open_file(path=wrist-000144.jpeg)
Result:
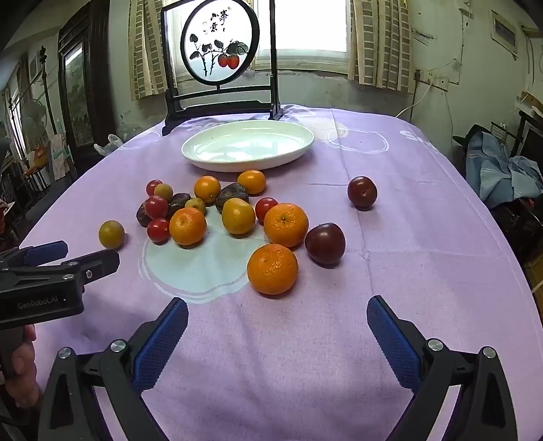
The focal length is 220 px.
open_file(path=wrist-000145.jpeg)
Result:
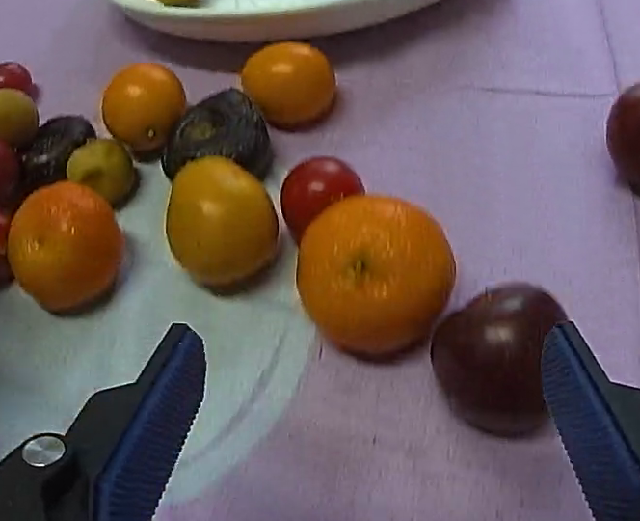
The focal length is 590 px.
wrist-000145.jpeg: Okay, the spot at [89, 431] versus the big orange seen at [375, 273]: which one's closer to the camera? Should be the spot at [89, 431].
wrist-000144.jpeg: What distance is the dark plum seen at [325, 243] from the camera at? Depth: 19.6 centimeters.
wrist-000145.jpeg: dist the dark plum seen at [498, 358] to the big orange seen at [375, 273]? Best guess: 3.9 centimeters.
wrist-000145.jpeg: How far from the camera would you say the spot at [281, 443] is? Roughly 16.6 centimeters.
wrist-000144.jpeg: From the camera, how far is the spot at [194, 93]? Depth: 58.5 centimeters.
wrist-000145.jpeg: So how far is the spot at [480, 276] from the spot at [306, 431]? About 7.5 centimeters apart.
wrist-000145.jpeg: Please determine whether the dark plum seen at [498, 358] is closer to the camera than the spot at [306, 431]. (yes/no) yes
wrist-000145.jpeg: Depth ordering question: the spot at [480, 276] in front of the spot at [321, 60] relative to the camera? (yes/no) yes
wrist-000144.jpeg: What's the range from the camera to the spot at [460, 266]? Depth: 18.5 centimeters.
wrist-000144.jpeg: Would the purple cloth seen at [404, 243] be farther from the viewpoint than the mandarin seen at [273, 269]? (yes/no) yes
